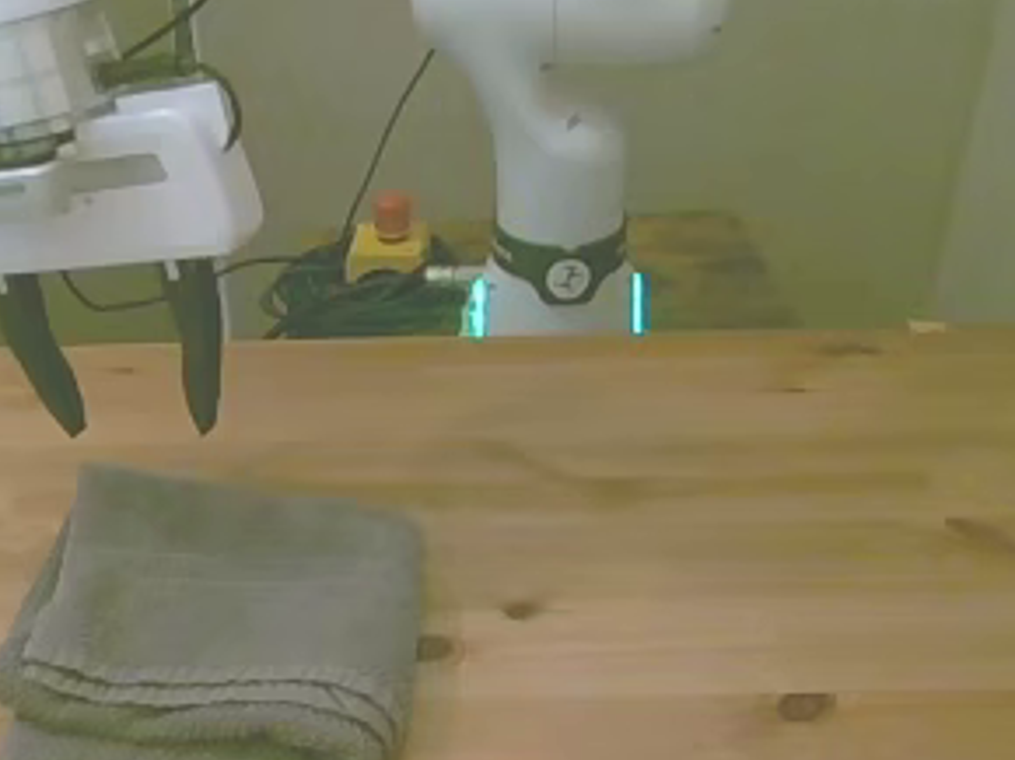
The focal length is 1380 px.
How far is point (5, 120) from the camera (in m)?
0.649
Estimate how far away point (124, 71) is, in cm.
65.5
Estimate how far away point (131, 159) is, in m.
0.664
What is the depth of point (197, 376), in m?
0.718
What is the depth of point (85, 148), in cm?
66.8
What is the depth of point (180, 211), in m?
0.664
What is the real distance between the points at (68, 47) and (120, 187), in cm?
6.9
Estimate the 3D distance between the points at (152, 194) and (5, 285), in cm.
11.9
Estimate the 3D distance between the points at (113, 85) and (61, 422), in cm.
19.7
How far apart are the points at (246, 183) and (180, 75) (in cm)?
6.0
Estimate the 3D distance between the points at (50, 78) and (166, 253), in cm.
9.8
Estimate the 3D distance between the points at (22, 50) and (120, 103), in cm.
5.2
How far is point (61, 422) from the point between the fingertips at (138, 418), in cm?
4.5
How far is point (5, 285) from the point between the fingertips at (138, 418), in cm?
10.0
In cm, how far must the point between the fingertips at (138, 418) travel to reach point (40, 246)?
11.0
